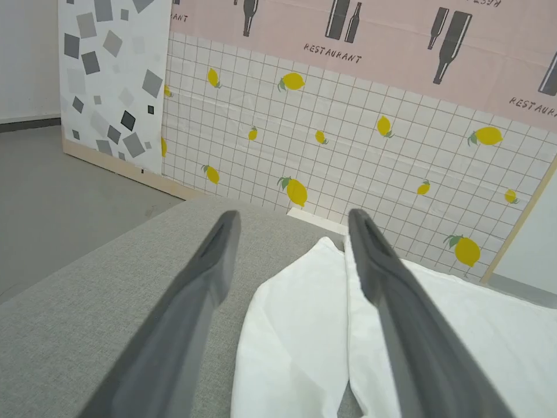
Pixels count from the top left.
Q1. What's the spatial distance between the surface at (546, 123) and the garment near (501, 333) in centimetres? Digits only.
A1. 71.6

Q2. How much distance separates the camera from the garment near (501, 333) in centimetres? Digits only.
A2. 34.3

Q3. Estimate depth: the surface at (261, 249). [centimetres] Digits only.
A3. 41.3

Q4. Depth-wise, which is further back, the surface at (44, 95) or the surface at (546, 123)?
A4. surface at (44, 95)

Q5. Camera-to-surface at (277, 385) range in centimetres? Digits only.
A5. 23.7

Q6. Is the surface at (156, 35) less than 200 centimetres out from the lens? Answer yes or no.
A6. yes

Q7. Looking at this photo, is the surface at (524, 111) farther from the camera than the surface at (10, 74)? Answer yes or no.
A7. no

